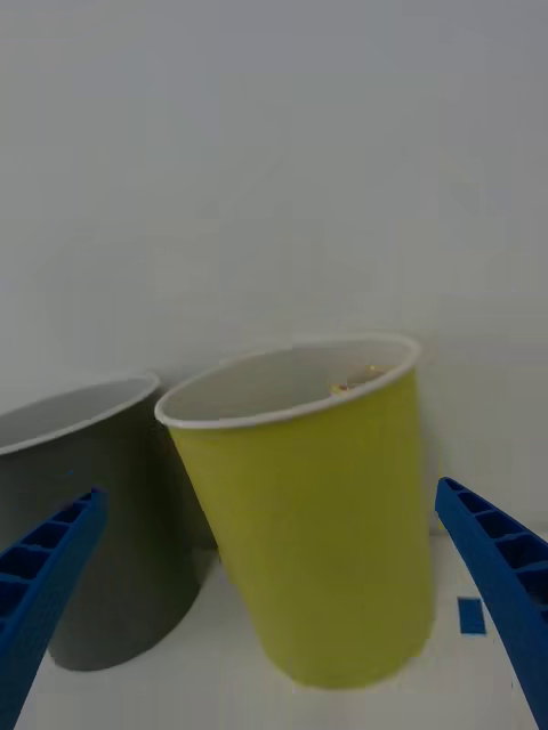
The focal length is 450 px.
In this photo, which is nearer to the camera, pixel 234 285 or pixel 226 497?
pixel 226 497

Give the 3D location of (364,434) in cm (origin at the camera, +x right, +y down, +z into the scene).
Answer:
(5.6, 4.2, 27.4)

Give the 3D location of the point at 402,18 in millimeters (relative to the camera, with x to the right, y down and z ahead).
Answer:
(103, -276, 352)

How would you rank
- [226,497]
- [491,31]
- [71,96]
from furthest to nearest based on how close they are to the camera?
[71,96]
[491,31]
[226,497]

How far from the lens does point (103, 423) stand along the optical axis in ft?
1.183

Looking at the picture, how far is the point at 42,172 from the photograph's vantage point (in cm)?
46.3

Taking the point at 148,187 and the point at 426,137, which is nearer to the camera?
the point at 426,137

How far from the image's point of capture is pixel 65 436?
1.127ft

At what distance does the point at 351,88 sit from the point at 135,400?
32.5 cm

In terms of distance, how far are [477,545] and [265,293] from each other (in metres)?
0.349

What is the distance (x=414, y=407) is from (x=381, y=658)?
0.188 meters

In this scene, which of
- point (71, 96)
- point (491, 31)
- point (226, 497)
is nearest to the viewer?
point (226, 497)

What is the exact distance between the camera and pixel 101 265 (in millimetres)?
476

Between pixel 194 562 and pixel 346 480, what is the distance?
0.277m

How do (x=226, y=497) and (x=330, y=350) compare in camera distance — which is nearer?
(x=226, y=497)

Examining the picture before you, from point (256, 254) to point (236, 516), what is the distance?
0.245 meters

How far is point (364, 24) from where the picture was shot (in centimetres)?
35.9

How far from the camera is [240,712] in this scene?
33.5cm

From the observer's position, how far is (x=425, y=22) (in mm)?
349

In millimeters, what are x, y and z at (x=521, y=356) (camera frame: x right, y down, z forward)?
(224, -9, 400)

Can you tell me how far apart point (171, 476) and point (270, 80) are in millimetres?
375

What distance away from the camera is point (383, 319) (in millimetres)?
421

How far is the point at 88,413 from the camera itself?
0.492 metres
